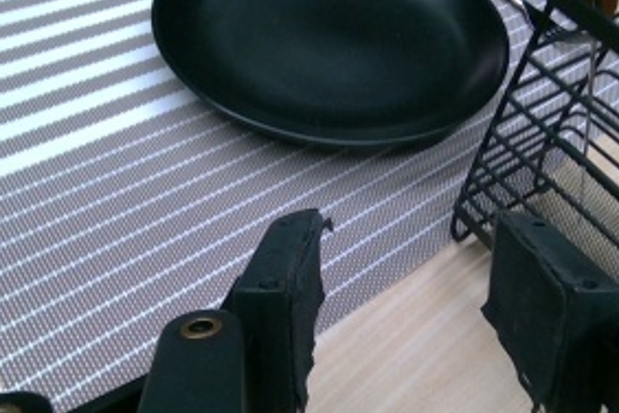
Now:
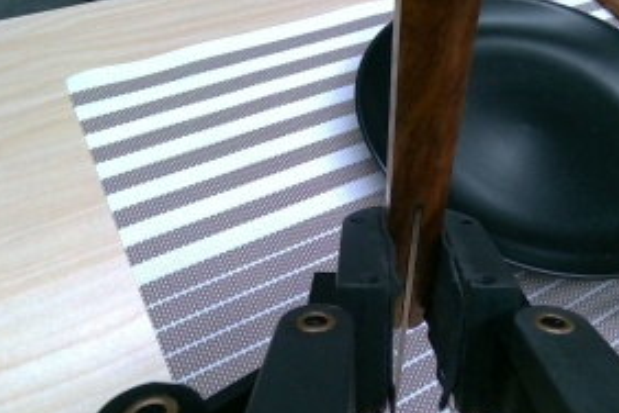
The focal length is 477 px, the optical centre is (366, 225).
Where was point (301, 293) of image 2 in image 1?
[102, 197]
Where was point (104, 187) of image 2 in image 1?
out of view
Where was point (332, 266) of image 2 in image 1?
[136, 171]
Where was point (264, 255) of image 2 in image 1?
[64, 169]
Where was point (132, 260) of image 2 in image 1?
out of view
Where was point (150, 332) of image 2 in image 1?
out of view
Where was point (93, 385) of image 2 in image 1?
out of view
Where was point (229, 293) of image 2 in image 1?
[24, 205]
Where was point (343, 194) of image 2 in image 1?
[150, 109]
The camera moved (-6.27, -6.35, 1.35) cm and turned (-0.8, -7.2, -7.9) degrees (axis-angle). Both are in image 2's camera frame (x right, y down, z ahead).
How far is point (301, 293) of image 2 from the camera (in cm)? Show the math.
In image 1: (102, 197)
Lens distortion: small
Corrected for the turn = (102, 197) rotated by (0.8, 7.2, 7.9) degrees = (181, 162)
Shift in y = 162 − 293 = -131 px
Pixels from centre = 162 − 225 = -63 px
Depth = (focal length × move down − pixels from centre × move ahead) ÷ shift = (477 × (-6.35) − (-63) × 1.35) ÷ (-131) = (-3028.95 − (-85.05)) ÷ (-131) = -2943.9 ÷ (-131) = 22.5 cm
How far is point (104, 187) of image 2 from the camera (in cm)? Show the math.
In image 1: out of view, so can't triangulate
Depth by eye ≈ 24.4 cm
